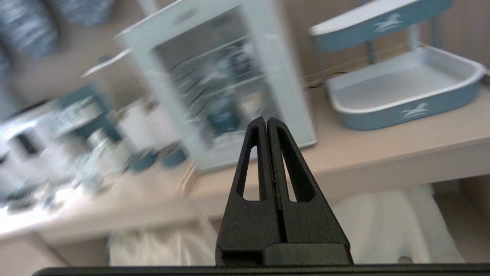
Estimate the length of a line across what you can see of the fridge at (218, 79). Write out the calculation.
Physical size ~ 40.1 cm
Edge pixels: (154, 96), (295, 59)
Size in pixels = sqrt((295 - 154)**2 + (96 - 59)**2) = 146 px
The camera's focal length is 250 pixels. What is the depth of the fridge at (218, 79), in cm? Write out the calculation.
Depth = focal length * physical size / size in pixels = 250 * 40.1 / 146 = 68.7 cm
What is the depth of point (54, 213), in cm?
105.3
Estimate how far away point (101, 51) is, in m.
1.353
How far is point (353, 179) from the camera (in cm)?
60.6
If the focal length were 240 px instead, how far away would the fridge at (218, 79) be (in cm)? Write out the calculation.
Depth = focal length * physical size / size in pixels = 240 * 40.1 / 146 = 65.9 cm
